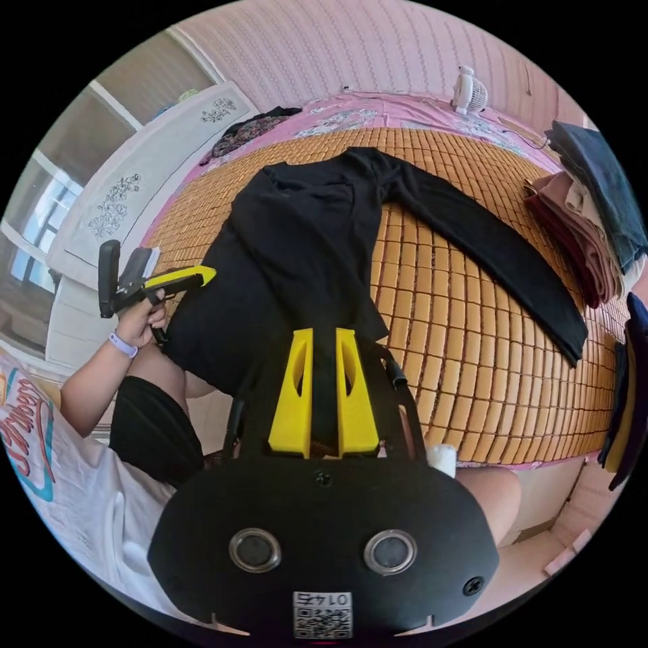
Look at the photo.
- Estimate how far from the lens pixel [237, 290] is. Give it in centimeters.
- 28.8 centimetres
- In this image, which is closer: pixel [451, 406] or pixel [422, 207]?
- pixel [451, 406]
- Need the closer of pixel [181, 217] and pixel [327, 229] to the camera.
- pixel [327, 229]
